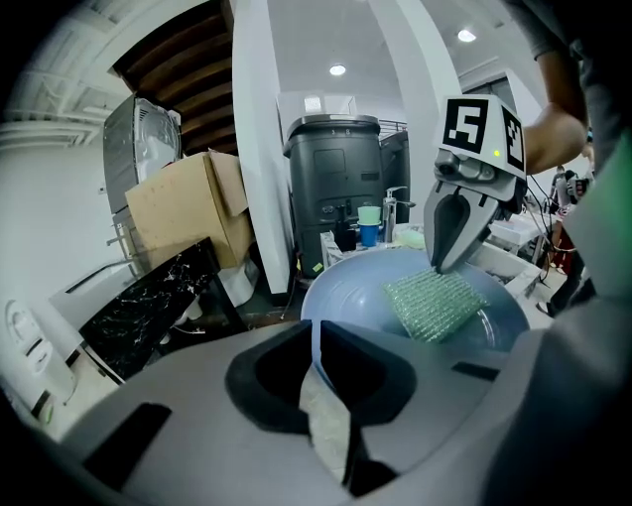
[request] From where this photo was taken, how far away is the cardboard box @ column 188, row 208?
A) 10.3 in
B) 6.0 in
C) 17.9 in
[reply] C
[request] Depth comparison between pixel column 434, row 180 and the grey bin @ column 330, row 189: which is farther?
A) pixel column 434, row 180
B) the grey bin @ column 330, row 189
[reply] B
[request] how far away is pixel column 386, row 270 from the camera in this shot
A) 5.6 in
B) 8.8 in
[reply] B
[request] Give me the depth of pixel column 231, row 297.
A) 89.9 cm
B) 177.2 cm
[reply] A
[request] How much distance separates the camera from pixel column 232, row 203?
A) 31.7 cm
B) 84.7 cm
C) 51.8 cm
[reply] C
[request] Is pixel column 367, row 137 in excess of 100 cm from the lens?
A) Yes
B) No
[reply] B
